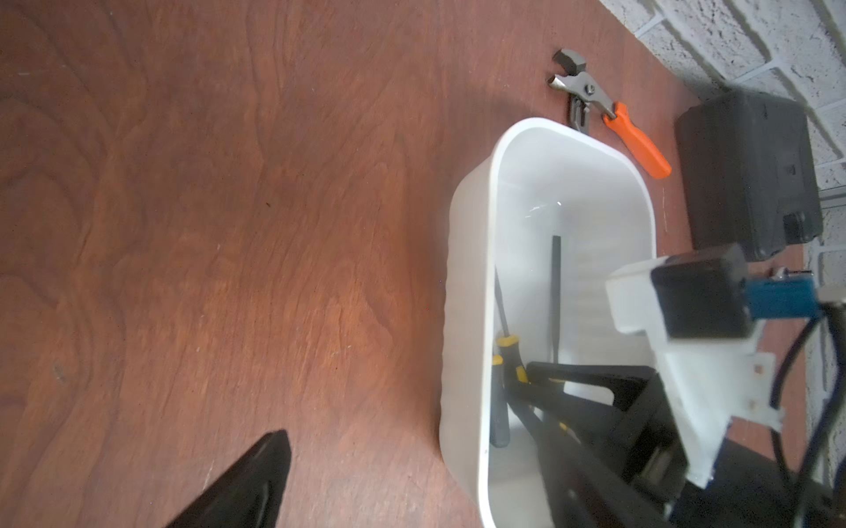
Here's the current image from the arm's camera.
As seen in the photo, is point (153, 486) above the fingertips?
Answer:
No.
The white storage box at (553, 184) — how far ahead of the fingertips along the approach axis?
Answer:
Roughly 198 mm.
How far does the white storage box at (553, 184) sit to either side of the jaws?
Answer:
It's 117 mm to the right.
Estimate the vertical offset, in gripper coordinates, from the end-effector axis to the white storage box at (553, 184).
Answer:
Shift 31 mm up.
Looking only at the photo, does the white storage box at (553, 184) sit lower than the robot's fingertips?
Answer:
No.
